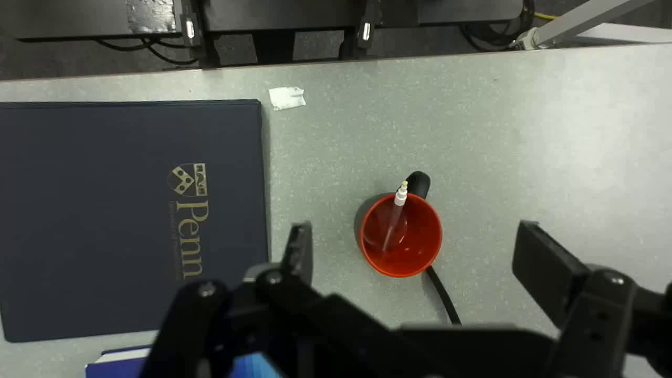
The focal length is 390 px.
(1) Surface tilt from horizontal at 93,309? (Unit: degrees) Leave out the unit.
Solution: 5
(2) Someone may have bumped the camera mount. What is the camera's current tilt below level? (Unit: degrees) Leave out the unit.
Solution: 82
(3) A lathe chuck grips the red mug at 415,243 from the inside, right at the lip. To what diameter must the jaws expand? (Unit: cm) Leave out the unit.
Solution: 9
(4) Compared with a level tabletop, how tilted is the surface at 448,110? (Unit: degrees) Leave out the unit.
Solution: 0
